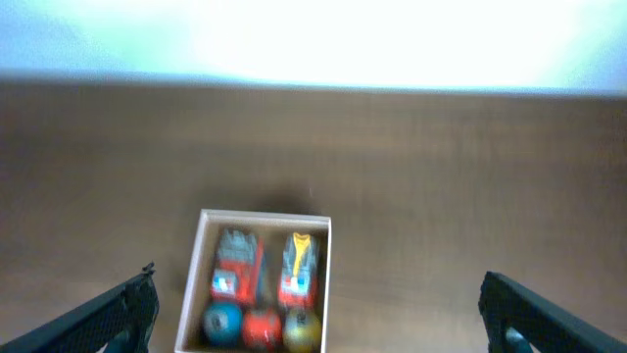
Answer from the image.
Input: How far should you strafe to line up with the box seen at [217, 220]? (in mm)
Output: left: 146 mm
Input: I want to know the distance between the gripper fingertips and the red ball. (in mm)
Output: 401 mm
Input: From the tips of the fingers, how far forward along the approach axis is the box? (in mm)
Output: 344 mm
